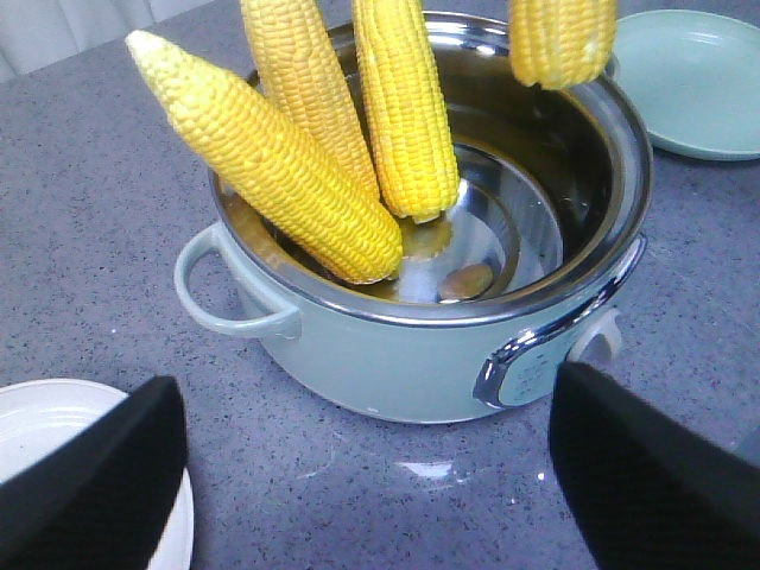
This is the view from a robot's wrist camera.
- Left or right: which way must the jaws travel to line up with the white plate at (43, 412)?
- Left, that's it.
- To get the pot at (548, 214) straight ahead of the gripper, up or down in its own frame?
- You'd move down.
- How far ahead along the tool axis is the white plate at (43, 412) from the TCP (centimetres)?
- The white plate at (43, 412): 20.4 cm.
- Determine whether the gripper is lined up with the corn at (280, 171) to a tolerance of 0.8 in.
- no
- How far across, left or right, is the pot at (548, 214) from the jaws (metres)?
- Maybe 0.123 m right.
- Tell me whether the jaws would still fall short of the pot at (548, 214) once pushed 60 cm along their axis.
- no
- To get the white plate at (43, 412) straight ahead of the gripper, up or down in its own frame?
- It's down in the gripper's frame.
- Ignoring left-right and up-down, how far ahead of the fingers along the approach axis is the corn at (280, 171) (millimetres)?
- Approximately 181 mm.
